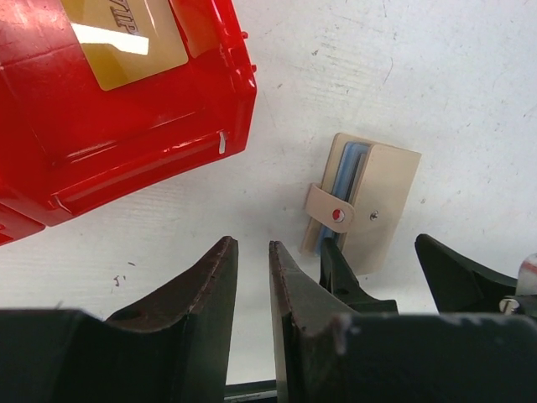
(1) Someone behind the camera is looking at the blue card near (348, 168). Which way should they turn their head to see the gold card near (124, 42), right or left?
Solution: Left.
(2) If this photo were flipped top-to-bottom, would the blue card near (348, 168) appear to the left or right of the gold card near (124, 42)?
Solution: Right.
(3) If the hand sits mid-frame, which side of it, left or right, has more room to spare because of the red tray near (36, 134)?
Solution: Right.
